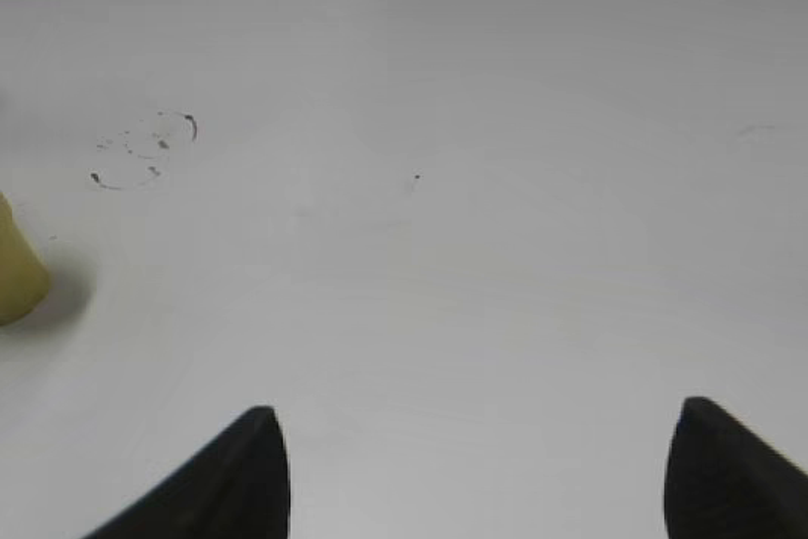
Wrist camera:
how far left-right is the cup @ (18,270) relative to the hand Left 24.5 cm.
depth of the cup @ (18,270) 40.6 cm.
